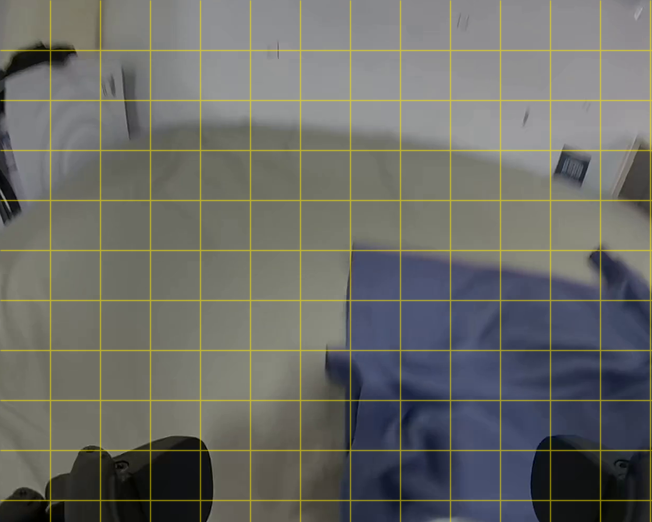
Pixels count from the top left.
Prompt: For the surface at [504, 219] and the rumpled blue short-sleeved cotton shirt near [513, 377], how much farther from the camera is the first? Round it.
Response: Around 28 cm deeper.

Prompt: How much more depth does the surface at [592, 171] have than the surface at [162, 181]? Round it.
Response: The surface at [592, 171] is 41 cm farther back.

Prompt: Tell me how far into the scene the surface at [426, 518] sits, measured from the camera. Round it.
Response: It's about 14 cm away.

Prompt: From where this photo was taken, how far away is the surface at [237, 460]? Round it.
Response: The camera is 18 cm from the surface at [237, 460].

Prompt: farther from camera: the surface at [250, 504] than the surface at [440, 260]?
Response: no

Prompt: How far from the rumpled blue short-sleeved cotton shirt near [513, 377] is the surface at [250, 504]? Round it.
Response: ~25 cm

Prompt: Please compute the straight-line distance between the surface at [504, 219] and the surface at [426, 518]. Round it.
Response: Straight line: 53 cm.

